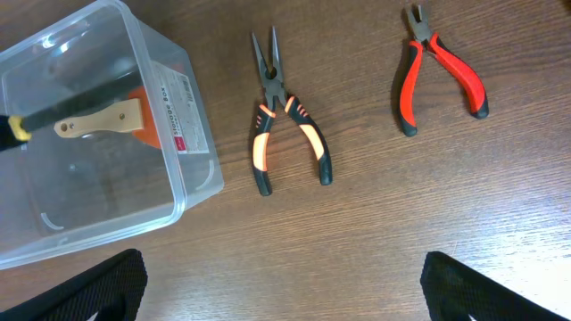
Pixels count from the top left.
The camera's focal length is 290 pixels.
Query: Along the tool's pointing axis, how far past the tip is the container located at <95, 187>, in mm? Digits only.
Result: 243
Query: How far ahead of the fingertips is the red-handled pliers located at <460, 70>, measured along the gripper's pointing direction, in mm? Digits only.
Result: 180
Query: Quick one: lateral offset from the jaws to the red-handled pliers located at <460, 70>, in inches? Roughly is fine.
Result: right 6
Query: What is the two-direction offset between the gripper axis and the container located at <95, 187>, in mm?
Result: left 238 / down 112
